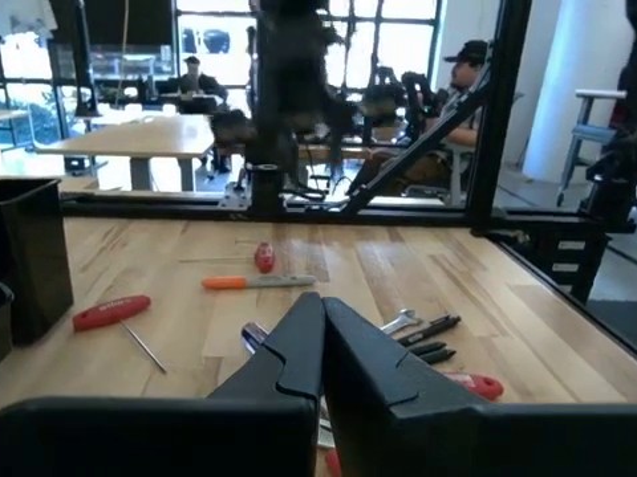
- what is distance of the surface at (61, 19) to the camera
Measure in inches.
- The depth is 142.5 in.
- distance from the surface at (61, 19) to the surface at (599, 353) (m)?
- The distance is about 4.573 m.
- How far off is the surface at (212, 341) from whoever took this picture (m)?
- About 0.410 m from the camera.
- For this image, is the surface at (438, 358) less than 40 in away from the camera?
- Yes
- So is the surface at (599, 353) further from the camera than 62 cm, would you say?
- No
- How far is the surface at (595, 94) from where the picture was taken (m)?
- Maybe 3.713 m.
